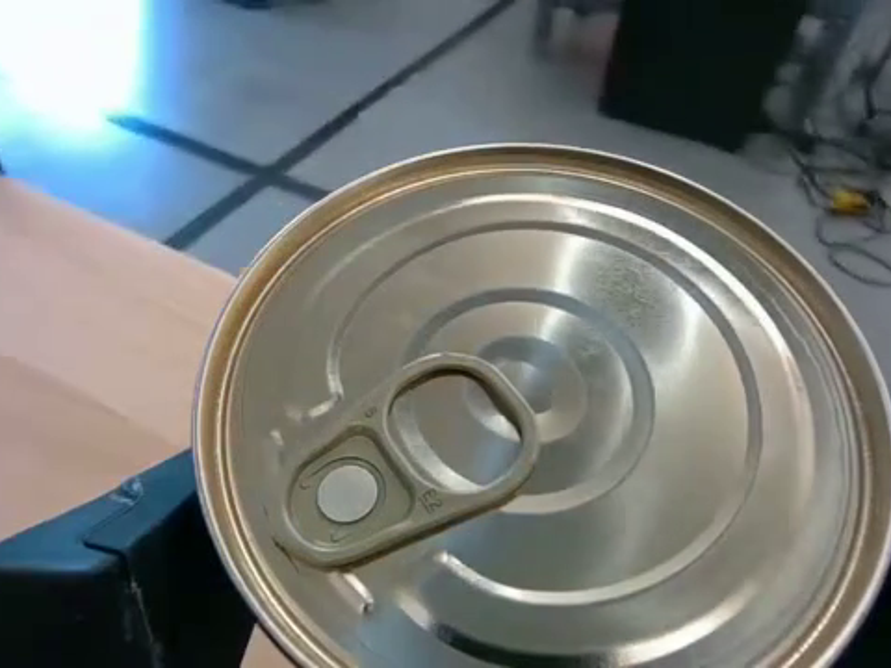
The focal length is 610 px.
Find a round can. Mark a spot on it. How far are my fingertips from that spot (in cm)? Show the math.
Where the fingertips would meet: at (532, 434), depth ≈ 10.9 cm
Round can: at (544, 433), depth ≈ 7.9 cm
Forward = object depth − fingertip depth = 7.9 − 10.9 = -3.0 cm
Right of the fingertips ≈ -0.1 cm
Down from the fingertips ≈ -0.5 cm
Total distance = √(forward² + right² + down²) = √((-3.0)² + (-0.1)² + (-0.5)²) = 3.0 cm
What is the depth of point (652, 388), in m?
0.08
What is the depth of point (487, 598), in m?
0.07
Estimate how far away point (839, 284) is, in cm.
188.8
